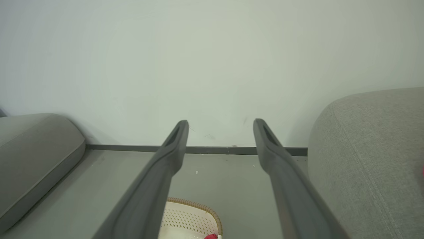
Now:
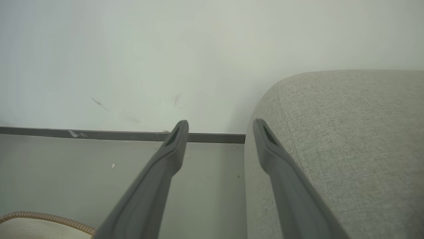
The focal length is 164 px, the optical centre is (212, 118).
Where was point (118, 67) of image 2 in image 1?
[206, 100]
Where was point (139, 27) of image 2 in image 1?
[226, 73]
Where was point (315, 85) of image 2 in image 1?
[360, 103]
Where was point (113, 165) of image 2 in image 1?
[196, 172]
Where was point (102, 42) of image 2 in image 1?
[199, 85]
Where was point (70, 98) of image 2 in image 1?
[168, 122]
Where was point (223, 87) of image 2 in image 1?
[284, 108]
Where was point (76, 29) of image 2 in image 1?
[183, 78]
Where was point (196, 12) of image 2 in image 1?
[265, 61]
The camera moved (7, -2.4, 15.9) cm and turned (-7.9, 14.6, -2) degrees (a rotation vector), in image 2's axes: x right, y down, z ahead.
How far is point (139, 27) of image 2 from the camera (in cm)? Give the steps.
Match in image 1: (226, 73)
Lens distortion: small
Corrected for the turn = (226, 73) rotated by (7.9, -14.6, 2) degrees = (186, 47)
Shift in x = 186 - 139 = 47 px
Pixels from centre = 186 - 212 = -26 px
Depth = (focal length · move right - pixels from centre · move ahead) / shift = (164 · 7 - (-26) · 15.9) / 47 = (1148 - (-413.4)) / 47 = 1561.4 / 47 = 33.2 cm
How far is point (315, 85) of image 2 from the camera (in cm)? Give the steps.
Match in image 1: (360, 103)
Lens distortion: too large to triangulate
Depth ≈ 21.8 cm
